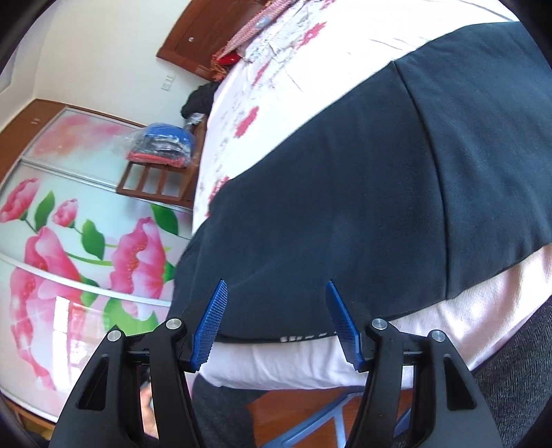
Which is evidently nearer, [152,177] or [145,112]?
[152,177]

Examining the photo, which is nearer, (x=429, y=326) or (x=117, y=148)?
(x=429, y=326)

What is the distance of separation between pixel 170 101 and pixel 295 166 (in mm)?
2046

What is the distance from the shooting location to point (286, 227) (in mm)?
218

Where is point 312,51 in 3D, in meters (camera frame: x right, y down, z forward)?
(0.072, -0.361, 0.309)

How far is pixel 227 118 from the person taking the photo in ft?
2.088

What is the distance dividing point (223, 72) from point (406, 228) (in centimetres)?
143.8

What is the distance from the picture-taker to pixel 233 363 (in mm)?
282

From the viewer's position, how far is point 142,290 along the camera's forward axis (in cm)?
107.5

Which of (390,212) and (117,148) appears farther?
(117,148)

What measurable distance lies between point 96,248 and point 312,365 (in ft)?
4.655

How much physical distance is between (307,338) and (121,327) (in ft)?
4.010

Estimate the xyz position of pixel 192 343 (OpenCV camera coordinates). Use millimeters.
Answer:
(-32, 43, 68)

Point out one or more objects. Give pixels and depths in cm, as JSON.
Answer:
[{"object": "pants", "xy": [362, 190], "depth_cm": 15.5}]

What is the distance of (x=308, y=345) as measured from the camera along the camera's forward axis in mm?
185

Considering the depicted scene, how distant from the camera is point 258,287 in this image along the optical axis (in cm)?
22.6

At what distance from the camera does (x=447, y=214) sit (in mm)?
100

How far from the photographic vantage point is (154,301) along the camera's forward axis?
1086 millimetres
